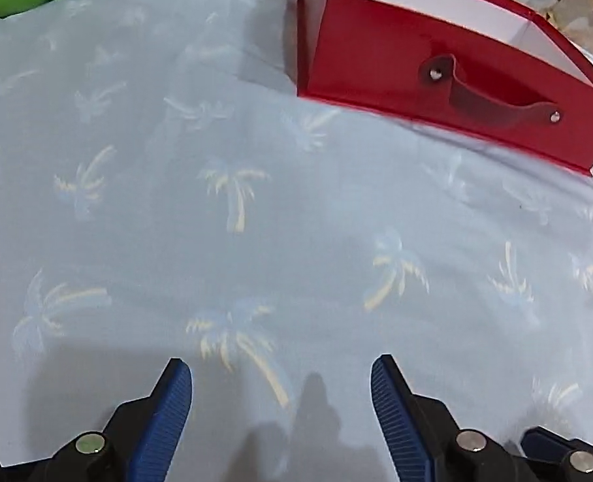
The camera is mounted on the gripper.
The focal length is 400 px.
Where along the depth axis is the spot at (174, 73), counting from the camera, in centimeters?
29.7 centimeters
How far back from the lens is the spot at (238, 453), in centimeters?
14.1 centimeters
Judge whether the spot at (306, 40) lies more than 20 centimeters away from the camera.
Yep
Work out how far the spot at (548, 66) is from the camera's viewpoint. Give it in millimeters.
261 millimeters
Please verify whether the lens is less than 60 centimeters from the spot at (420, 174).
Yep
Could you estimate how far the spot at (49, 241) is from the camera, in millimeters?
181 millimeters
